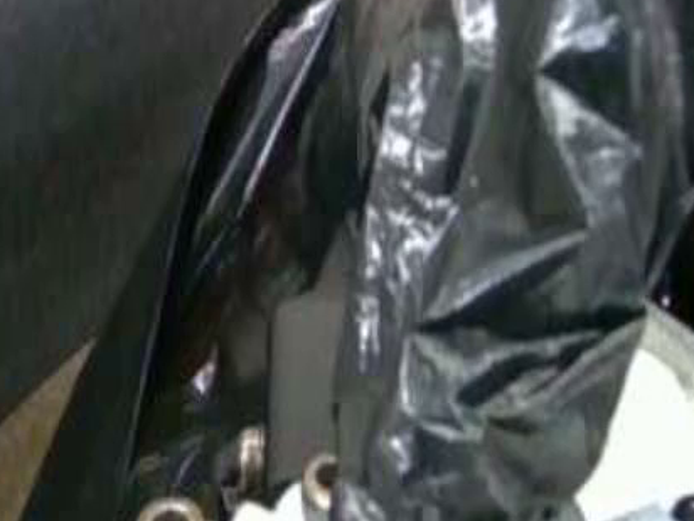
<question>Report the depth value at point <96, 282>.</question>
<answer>about 314mm</answer>
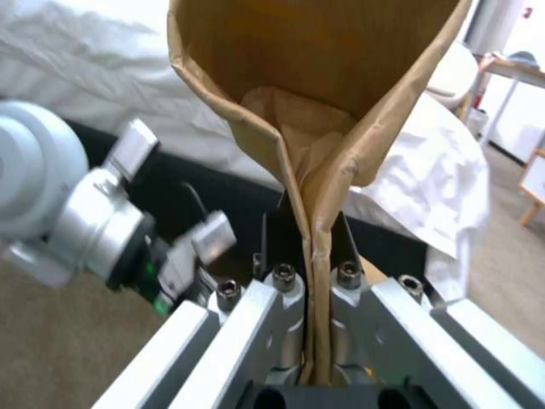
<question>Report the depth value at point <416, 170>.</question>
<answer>about 549mm</answer>
